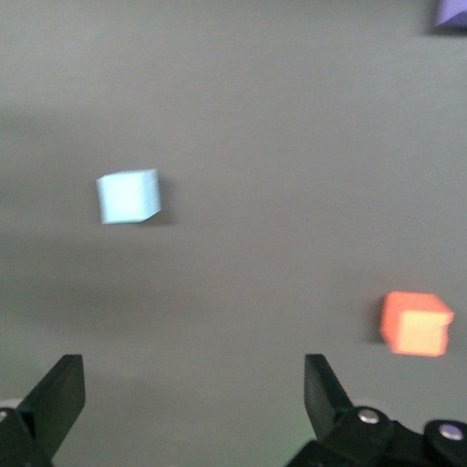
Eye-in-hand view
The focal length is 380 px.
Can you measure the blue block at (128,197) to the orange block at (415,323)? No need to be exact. ~41 centimeters
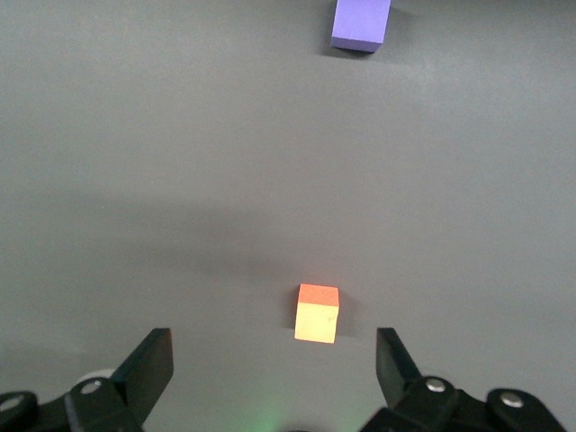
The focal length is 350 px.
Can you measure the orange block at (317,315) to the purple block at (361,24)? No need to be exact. ~39 centimeters
